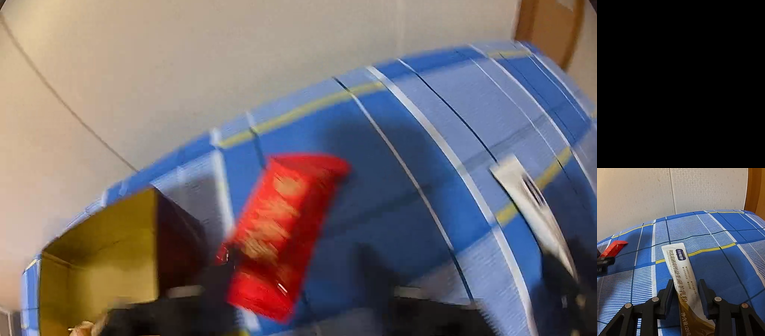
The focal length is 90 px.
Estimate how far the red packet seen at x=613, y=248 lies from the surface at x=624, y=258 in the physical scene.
The distance is about 5.3 cm.
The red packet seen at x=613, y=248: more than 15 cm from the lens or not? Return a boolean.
true
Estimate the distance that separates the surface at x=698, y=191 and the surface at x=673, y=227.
Approximately 22.2 cm.
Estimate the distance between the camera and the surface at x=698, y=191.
33.2 cm, roughly.
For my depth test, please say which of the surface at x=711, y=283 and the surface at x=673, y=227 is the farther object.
The surface at x=673, y=227 sits farther back.
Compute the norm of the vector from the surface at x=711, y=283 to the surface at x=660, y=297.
They're about 9.1 cm apart.
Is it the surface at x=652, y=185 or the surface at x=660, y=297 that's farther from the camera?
The surface at x=652, y=185, I'd say.
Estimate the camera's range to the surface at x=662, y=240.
About 23.8 cm.
